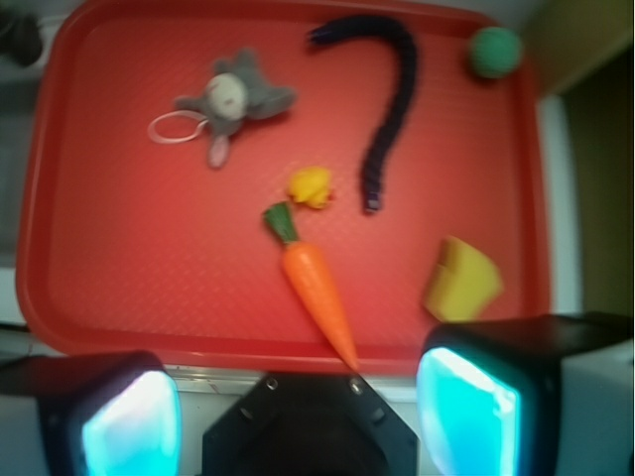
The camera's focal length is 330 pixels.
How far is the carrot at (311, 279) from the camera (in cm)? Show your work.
Physical size ≈ 12.9 cm
Edges: (275, 205), (356, 369)
Size in pixels = √((356 - 275)² + (369 - 205)²) = 183 px
Distance = focal length · physical size / size in pixels = 330 · 12.9 / 183 = 23.3 cm
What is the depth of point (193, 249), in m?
0.246
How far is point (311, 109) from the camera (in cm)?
26.0
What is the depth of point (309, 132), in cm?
25.8
